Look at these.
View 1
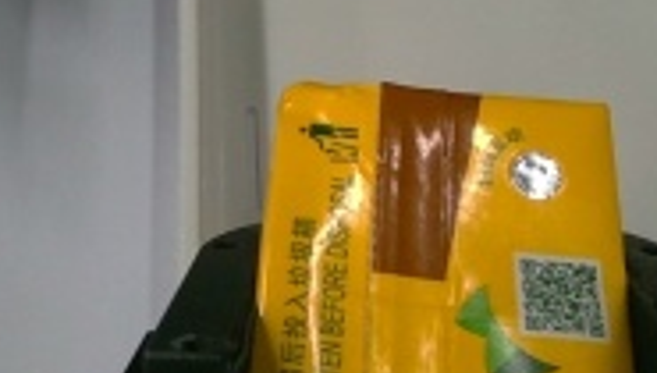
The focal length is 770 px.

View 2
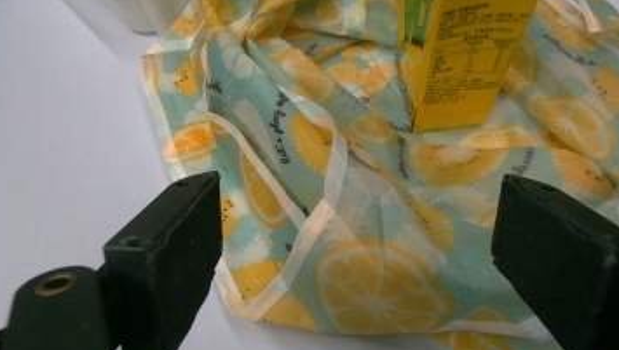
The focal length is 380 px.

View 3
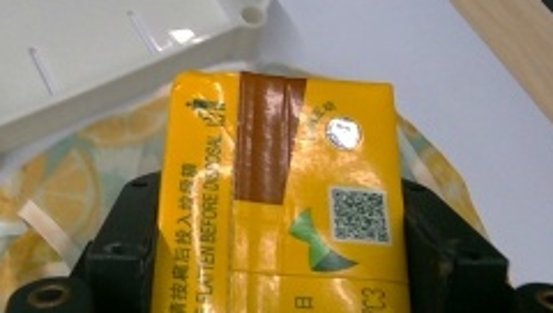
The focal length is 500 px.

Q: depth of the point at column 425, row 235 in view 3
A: about 8 centimeters
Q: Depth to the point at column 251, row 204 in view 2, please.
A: about 19 centimeters
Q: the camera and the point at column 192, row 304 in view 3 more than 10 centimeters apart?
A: no
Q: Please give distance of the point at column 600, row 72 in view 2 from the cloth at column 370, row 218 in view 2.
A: about 18 centimeters
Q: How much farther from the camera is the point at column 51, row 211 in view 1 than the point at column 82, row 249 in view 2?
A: 4 centimeters
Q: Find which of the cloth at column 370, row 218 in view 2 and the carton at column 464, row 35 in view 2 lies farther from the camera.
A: the carton
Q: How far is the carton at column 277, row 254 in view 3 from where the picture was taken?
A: about 8 centimeters
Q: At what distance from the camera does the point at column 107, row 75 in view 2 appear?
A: about 26 centimeters
